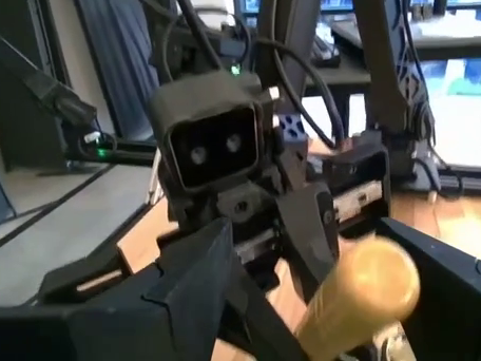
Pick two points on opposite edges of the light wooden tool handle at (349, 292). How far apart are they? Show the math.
Physical span ≈ 1.5 cm
Edges: (334, 268), (376, 333)
Span in pixels = √((376 - 334)² + (333 - 268)²) = 77 px
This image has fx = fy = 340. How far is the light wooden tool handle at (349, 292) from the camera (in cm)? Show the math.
Depth = focal length · physical span / span in pixels = 340 · 1.5 / 77 = 6.6 cm
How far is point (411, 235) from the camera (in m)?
0.088
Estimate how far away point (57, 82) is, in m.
0.614
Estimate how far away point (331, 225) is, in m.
0.176
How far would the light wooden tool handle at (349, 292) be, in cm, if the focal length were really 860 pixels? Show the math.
Depth = focal length · physical span / span in pixels = 860 · 1.5 / 77 = 16.8 cm
